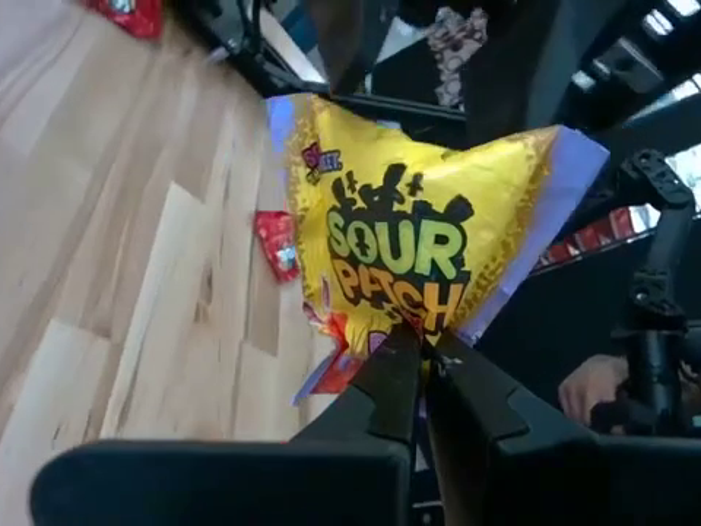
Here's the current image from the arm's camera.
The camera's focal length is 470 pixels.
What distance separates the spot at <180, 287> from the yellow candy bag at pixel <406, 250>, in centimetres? around 28 cm
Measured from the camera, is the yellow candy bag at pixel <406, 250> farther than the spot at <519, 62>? no
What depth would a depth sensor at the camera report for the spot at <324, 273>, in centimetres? around 11 cm
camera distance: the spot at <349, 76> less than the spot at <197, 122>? yes
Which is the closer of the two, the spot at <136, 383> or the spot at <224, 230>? the spot at <136, 383>
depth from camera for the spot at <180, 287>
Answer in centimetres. around 35 cm
